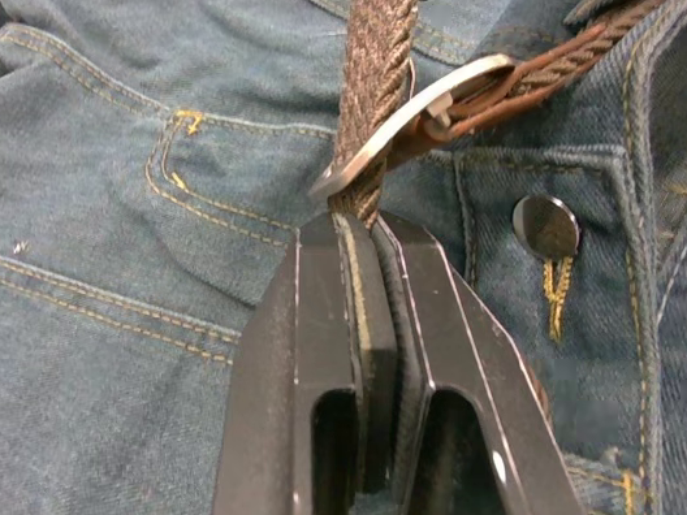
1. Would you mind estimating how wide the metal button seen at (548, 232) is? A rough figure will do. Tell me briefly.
1 cm, roughly.
